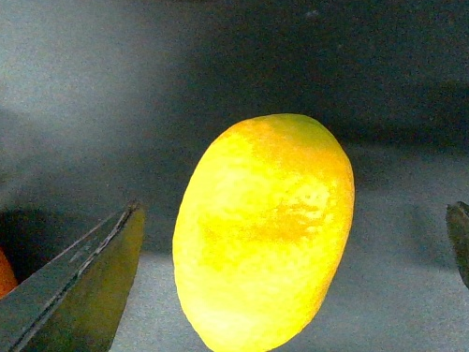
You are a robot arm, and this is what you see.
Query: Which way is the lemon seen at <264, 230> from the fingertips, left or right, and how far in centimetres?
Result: left 0.7 cm
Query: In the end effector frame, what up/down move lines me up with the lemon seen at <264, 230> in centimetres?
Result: down 0.5 cm
